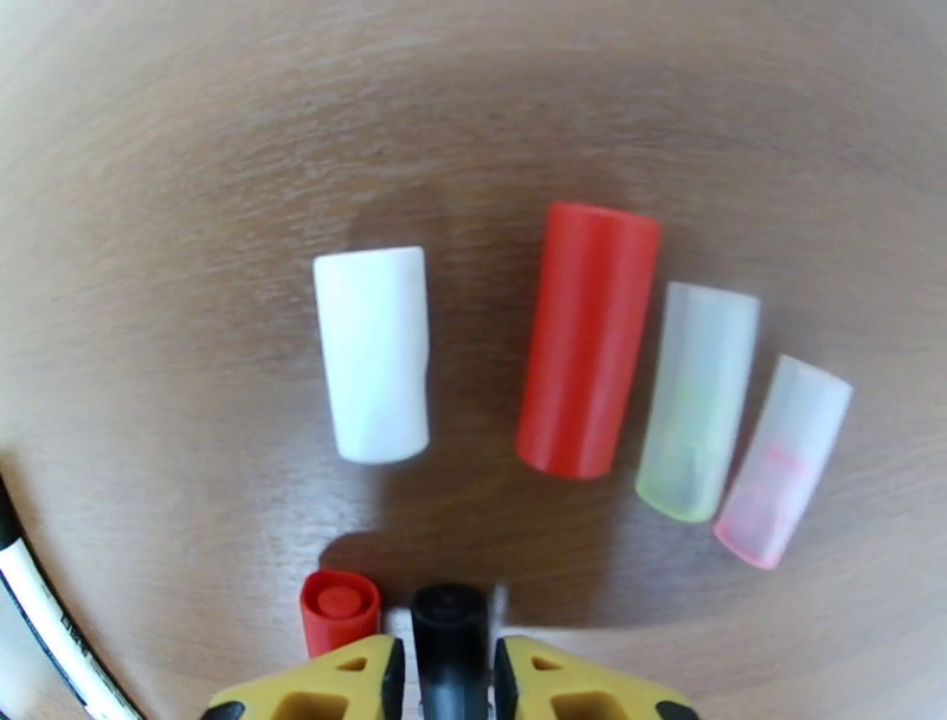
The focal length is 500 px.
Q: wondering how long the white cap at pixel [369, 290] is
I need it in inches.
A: 1.3
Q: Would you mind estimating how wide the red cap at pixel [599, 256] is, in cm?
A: 1.6
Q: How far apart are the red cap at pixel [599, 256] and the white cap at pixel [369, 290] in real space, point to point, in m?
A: 0.032
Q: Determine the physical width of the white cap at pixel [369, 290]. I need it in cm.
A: 1.6
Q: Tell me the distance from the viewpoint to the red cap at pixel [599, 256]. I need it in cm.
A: 6.4
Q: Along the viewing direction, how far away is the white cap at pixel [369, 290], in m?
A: 0.069
